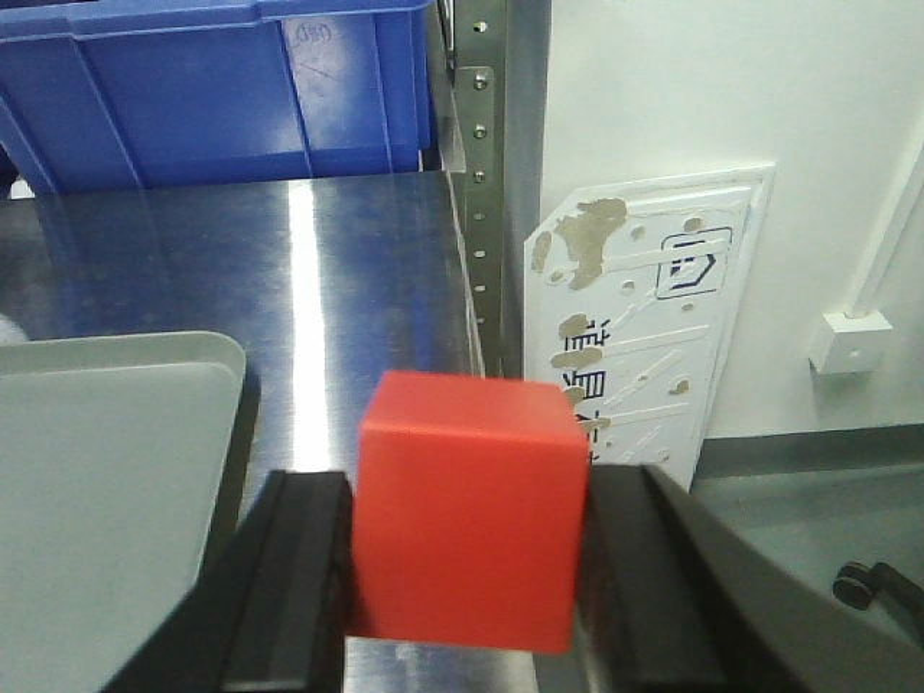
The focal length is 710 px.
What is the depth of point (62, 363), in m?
0.393
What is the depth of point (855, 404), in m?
1.165
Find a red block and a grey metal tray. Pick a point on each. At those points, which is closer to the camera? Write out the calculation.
Red block: at (469, 506), depth: about 9.9 cm
Grey metal tray: at (117, 425), depth: about 36.6 cm
Compare the depths: 9.9 < 36.6
Closer: red block
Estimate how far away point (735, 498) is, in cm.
126.9
